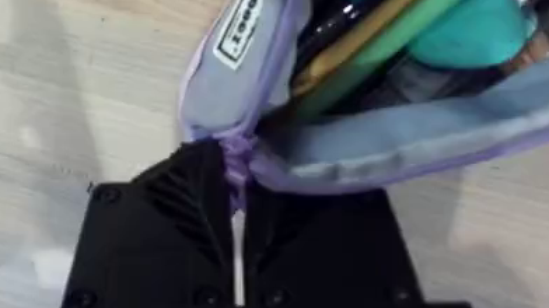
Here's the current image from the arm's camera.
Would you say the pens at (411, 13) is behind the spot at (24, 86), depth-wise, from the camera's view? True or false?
False

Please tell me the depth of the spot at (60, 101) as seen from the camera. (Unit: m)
0.266 metres or so.

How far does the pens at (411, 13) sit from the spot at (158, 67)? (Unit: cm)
Somewhere around 12.5 centimetres.

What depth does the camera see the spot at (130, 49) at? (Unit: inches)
Roughly 10.0 inches.

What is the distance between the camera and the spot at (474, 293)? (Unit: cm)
I'd say 26.9 centimetres.

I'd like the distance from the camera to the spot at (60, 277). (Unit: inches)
About 11.7 inches.

